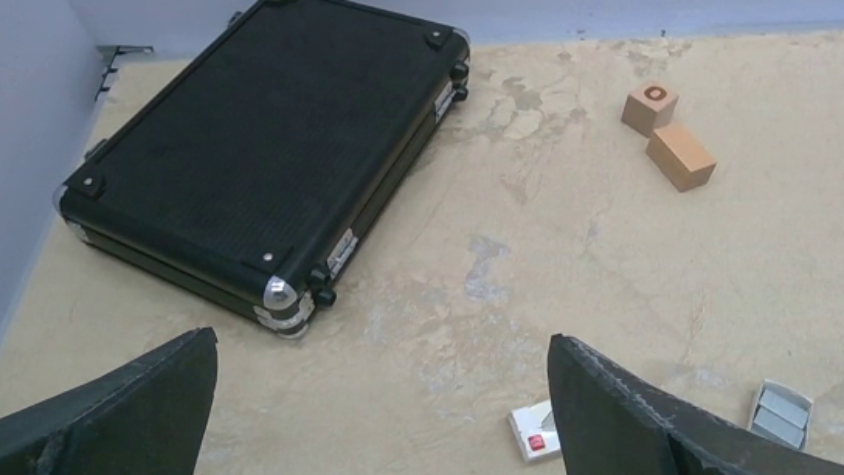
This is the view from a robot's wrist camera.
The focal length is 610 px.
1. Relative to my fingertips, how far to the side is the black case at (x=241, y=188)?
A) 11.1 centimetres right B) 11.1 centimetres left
B
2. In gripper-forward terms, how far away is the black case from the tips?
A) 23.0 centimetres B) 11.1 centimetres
A
